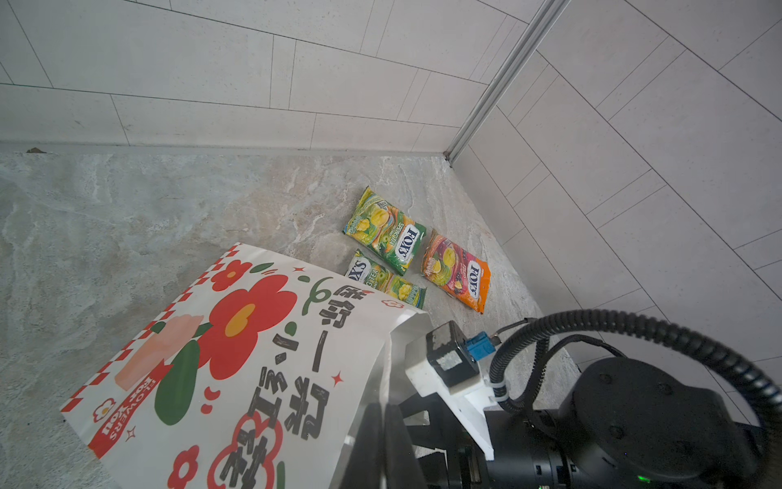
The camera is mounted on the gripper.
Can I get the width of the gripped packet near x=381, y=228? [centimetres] 15.3 cm
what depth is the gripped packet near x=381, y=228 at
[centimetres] 56.8 cm
